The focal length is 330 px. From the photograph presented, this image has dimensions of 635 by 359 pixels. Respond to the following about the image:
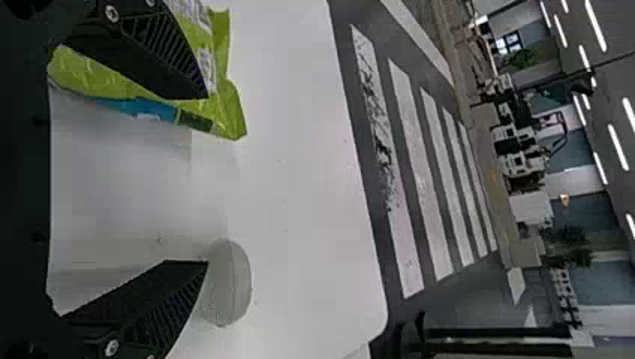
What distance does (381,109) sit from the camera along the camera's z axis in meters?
2.846

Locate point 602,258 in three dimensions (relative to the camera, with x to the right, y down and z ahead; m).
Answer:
(9.468, 2.708, 10.901)

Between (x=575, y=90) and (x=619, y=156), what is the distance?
16.043 ft

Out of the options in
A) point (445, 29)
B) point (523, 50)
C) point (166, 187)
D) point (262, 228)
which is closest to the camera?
point (166, 187)

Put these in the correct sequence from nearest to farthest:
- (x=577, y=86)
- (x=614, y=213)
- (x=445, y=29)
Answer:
(x=577, y=86), (x=445, y=29), (x=614, y=213)

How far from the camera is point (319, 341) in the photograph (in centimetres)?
39.7

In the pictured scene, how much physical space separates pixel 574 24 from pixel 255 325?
11.408m

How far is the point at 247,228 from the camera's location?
0.354 metres

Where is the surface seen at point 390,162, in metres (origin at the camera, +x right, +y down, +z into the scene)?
(0.561, -0.132, 2.708)

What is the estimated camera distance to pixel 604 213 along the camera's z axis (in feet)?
36.133

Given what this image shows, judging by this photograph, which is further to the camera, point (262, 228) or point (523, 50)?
point (523, 50)

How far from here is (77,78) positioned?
0.237 m

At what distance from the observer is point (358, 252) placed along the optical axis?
1.711 feet

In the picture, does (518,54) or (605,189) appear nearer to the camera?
(605,189)

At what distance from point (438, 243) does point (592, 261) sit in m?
11.524

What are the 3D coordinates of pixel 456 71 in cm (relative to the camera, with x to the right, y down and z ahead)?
(260.0, -209.2, 631.4)

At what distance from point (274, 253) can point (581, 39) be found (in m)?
10.940

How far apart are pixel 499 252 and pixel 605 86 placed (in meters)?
5.261

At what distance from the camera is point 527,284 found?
7531 mm

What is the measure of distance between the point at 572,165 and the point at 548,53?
4.437 metres

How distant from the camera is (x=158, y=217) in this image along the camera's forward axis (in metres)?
0.277

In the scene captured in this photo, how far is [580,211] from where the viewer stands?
37.327ft

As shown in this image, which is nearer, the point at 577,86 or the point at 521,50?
the point at 577,86
